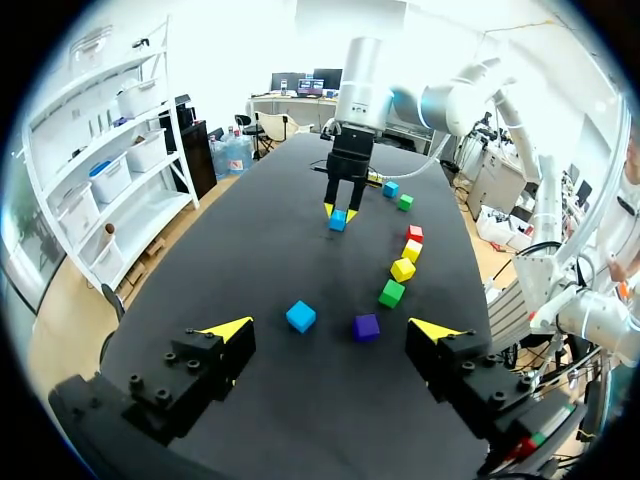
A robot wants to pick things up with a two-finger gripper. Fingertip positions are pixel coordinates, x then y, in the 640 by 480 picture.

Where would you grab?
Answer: [[337, 332], [388, 329]]

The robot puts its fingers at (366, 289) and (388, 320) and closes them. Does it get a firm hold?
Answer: No

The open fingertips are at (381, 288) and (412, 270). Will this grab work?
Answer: No

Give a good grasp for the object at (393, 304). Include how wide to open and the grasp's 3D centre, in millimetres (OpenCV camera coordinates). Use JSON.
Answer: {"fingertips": [[376, 289], [402, 304]], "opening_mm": 52, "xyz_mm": [100, 88, 335]}

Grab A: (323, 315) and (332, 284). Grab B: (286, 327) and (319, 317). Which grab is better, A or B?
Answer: B

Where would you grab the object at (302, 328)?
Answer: [[285, 306], [316, 336]]

